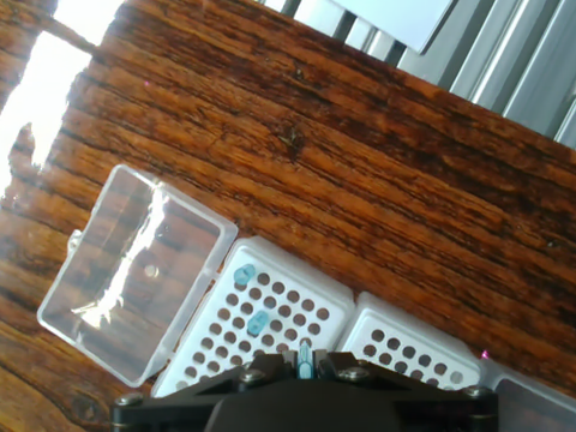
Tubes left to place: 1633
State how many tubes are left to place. 1633 tubes
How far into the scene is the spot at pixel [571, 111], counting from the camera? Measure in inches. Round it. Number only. 14
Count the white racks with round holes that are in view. Two
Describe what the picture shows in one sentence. A black gripper is over white racks full of round holes, one with an open clear lid and small light-blue pieces on it, on a dark wood-grain surface.
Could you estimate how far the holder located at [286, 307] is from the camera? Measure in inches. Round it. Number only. 13
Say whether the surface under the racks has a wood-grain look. Yes, it does.
